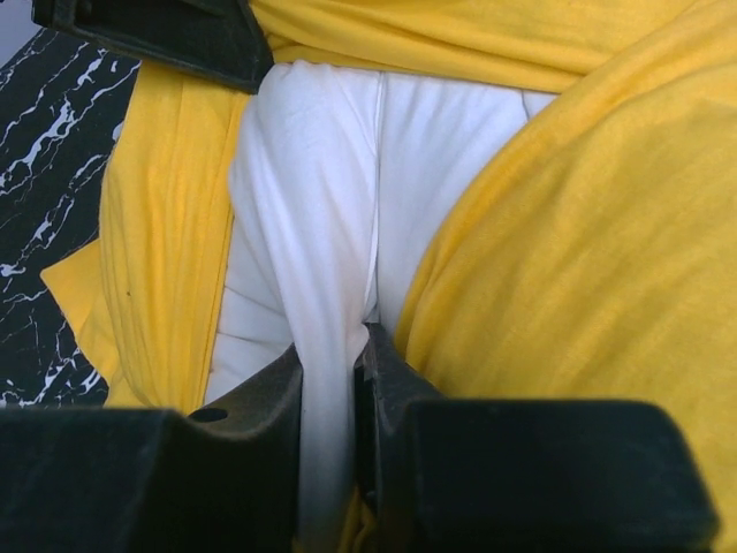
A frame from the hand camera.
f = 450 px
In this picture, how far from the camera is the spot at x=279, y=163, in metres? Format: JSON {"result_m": 0.139}
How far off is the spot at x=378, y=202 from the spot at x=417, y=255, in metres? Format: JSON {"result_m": 0.023}
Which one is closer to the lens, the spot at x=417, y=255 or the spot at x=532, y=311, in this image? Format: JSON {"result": "spot at x=532, y=311"}
